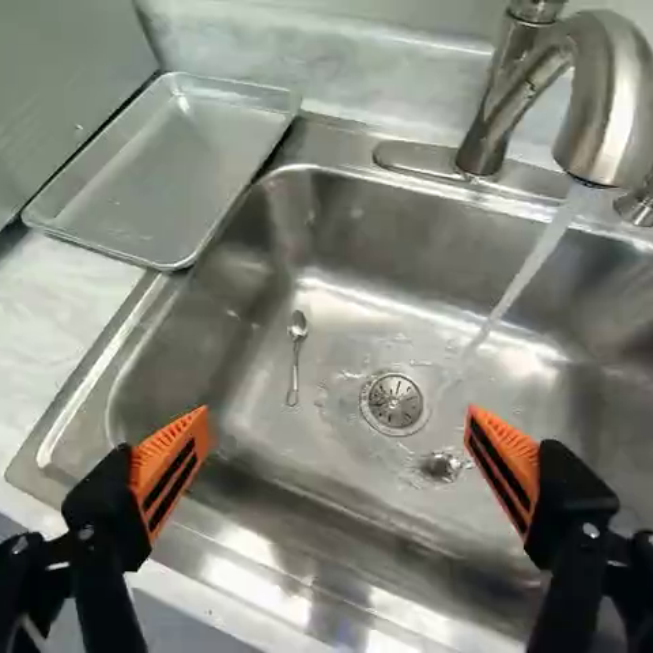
To push the shallow metal tray at 146,193 off the farther of the photo's left and right edges, which side of it do I poke, left or right? -> left
Which of the faucet at 608,143 or the small spoon at 297,329 would a right-to-left scan of the image pass over first? -> the faucet
Cropping in from just one edge, from which edge, top or bottom, would the small spoon at 297,329 survive longer than the faucet at 608,143? -> top
Scanning the photo from top to bottom, which of the small spoon at 297,329 or the faucet at 608,143 would you reach last? -> the small spoon
Starting from the centre of the picture, which direction leads toward the faucet at 608,143, left or right? -> right
